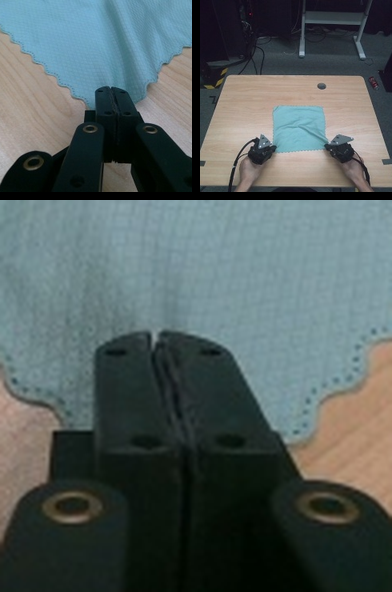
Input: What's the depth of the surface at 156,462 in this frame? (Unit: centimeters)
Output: 7.6 centimeters
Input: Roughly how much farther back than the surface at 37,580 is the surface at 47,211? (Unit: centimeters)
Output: 6.9 centimeters
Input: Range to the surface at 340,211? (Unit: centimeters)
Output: 13.8 centimeters
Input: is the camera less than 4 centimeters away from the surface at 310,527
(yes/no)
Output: No
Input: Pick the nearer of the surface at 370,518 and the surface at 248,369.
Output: The surface at 370,518
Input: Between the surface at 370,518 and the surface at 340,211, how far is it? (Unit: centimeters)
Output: 8.1 centimeters
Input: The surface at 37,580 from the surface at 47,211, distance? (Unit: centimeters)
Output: 8.7 centimeters
